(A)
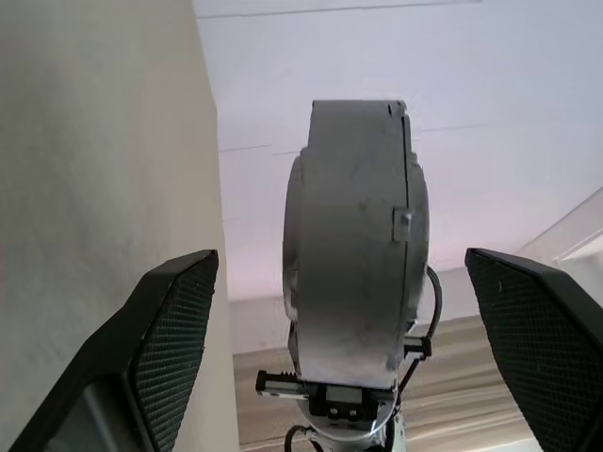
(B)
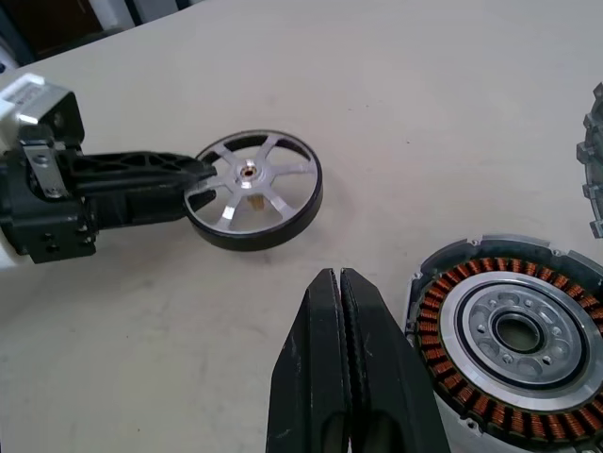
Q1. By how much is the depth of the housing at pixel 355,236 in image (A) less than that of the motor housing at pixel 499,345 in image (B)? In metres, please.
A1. 0.045 m

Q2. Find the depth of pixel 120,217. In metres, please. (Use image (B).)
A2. 0.209 m

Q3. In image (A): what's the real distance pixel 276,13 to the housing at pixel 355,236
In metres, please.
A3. 0.642 m

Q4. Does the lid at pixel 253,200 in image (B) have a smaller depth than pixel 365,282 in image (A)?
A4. no

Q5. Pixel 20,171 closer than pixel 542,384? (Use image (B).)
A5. no

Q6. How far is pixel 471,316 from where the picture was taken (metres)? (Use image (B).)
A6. 0.144 m

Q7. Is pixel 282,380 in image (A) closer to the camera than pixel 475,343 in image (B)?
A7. no

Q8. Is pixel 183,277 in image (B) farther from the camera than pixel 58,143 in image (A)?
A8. yes

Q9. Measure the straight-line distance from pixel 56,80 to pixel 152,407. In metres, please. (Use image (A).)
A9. 0.177 m

